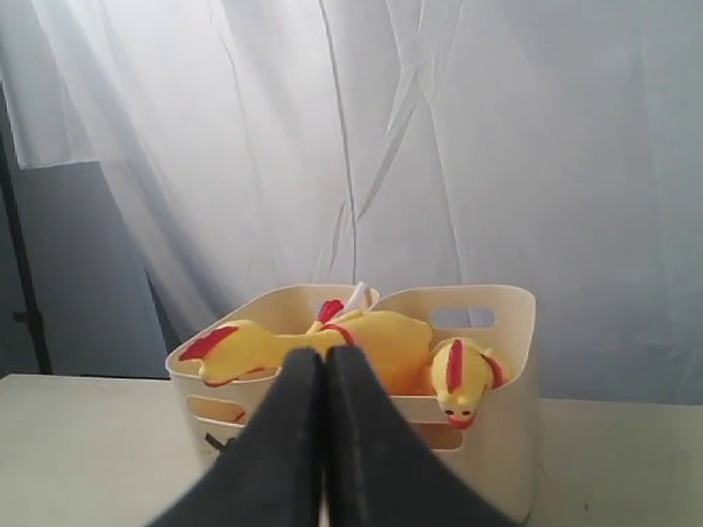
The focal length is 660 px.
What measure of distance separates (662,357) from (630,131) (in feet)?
0.955

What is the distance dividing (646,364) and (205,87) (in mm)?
776

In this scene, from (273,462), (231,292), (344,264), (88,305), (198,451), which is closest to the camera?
(273,462)

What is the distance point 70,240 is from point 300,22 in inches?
30.88

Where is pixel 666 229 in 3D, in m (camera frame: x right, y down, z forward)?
(0.373, -0.042, 0.803)

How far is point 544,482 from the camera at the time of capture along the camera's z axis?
659mm

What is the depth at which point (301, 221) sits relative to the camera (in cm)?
108.0

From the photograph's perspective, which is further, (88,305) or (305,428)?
(88,305)

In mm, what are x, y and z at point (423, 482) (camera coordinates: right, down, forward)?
(8, 24, 77)

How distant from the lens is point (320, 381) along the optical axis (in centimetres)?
10.2

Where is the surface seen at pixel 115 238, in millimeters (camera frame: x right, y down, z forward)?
(-491, -51, 1356)

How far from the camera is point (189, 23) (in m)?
1.043

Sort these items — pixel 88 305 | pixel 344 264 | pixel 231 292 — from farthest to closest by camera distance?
pixel 88 305 → pixel 231 292 → pixel 344 264

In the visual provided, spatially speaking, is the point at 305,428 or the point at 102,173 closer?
the point at 305,428

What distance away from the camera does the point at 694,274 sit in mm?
809

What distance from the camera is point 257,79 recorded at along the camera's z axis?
1.019 meters

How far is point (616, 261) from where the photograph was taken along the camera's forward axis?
84.4cm

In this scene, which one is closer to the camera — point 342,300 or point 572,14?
point 572,14

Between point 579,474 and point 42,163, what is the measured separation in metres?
1.193

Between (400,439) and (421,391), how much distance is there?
55.0cm

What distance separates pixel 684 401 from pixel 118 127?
102.7 centimetres

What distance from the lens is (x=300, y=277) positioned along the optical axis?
112.4 cm

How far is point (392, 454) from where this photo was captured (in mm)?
83
